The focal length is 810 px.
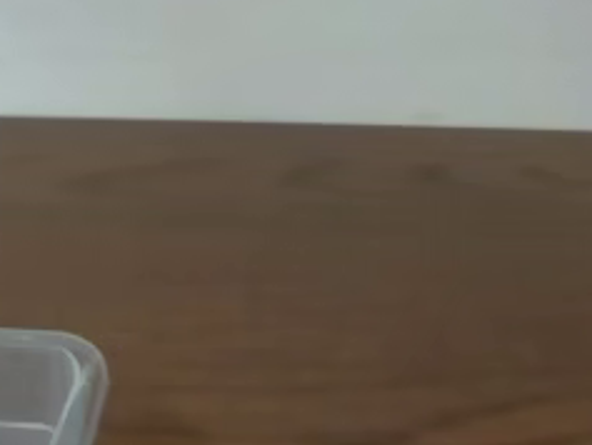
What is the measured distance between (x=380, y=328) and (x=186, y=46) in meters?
0.274

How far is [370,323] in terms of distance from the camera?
41.0cm

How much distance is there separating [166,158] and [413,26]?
19.6cm

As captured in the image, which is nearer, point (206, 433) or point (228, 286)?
point (206, 433)

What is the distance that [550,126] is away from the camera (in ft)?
1.995

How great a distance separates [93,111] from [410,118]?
23.5 centimetres

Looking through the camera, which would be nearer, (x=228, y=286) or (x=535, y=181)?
(x=228, y=286)

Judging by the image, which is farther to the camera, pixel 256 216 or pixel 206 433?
pixel 256 216

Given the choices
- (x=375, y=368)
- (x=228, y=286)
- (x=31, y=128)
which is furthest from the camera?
(x=31, y=128)

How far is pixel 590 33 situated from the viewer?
0.572m

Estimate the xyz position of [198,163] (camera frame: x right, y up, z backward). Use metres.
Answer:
(-0.066, 0.040, -0.560)

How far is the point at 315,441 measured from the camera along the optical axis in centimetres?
33.9

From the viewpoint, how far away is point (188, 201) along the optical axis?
51.4cm

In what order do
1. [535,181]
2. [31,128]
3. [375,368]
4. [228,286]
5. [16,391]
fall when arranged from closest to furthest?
1. [16,391]
2. [375,368]
3. [228,286]
4. [535,181]
5. [31,128]

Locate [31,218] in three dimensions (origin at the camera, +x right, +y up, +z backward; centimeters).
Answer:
(-15.9, 0.2, -49.2)

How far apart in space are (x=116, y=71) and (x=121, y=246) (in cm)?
17.2

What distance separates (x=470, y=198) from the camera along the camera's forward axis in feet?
1.722

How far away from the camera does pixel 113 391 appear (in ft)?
1.196

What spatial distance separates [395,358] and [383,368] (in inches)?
0.42

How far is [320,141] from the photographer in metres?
0.597

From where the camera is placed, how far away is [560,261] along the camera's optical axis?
1.514ft

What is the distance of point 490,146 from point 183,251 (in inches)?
10.05

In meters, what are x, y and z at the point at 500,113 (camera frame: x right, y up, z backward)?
(0.153, 0.081, -0.603)
